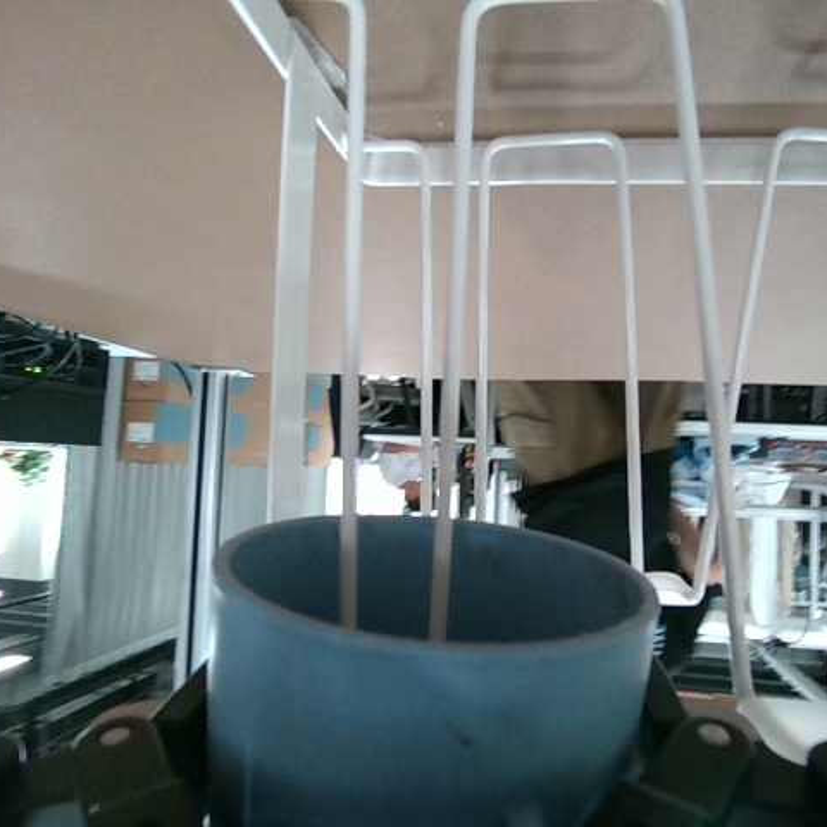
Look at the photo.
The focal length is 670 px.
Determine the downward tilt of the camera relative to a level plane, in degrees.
~4°
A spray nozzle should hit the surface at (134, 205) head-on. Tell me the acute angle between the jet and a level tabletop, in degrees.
~90°
